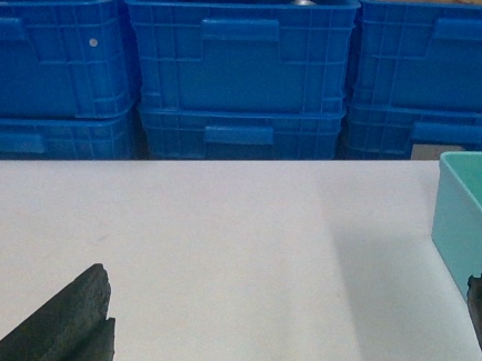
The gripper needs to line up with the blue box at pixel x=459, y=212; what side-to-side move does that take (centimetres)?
Something like 18.2 centimetres to the right.
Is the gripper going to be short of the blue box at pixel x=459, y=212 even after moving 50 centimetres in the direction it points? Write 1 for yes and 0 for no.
0
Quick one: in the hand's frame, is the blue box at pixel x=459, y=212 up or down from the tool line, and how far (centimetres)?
Move the gripper 17.8 centimetres down.
